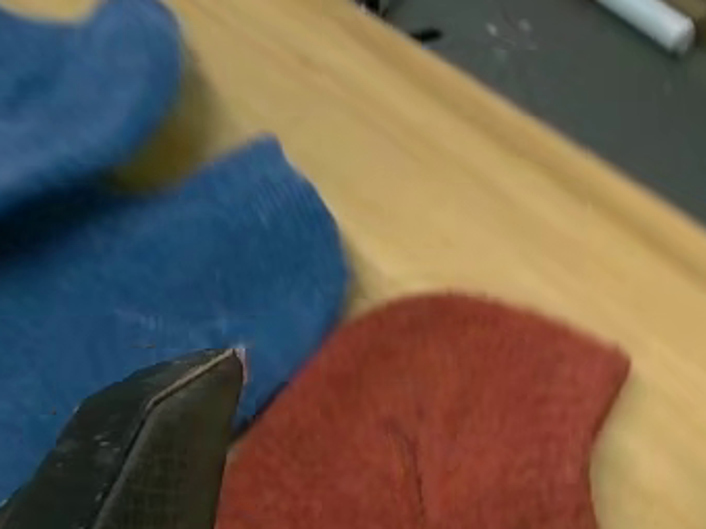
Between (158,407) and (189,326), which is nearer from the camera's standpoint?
(158,407)

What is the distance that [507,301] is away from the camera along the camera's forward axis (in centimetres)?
18.0

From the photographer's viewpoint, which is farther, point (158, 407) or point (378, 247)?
point (378, 247)

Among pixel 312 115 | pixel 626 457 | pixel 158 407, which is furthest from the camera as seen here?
pixel 312 115

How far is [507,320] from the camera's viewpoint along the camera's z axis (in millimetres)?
176

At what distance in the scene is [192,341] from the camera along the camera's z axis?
7.21 inches

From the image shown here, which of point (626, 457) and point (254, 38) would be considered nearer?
point (626, 457)

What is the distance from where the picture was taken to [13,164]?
18.9 centimetres

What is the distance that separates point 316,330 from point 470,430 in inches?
1.64

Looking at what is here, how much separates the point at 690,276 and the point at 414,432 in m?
0.07

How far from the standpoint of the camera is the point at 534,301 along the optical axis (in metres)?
0.18

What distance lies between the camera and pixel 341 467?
16.1 cm

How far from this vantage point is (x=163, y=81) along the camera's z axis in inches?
7.61

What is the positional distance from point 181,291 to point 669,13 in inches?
38.74

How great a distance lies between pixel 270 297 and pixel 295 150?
40 millimetres

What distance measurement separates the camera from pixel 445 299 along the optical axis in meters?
0.18

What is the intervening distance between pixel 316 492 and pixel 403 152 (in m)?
0.09

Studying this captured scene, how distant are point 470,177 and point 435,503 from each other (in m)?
0.08

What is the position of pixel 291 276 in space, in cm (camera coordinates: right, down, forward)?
(-1.3, 0.3, 18.7)

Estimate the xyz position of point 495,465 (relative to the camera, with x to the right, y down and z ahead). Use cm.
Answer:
(2.8, 4.0, 15.8)

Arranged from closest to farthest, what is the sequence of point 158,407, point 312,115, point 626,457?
point 158,407 → point 626,457 → point 312,115

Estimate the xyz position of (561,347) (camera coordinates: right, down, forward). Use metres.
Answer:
(0.045, 0.018, 0.172)

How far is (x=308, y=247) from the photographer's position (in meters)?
0.19
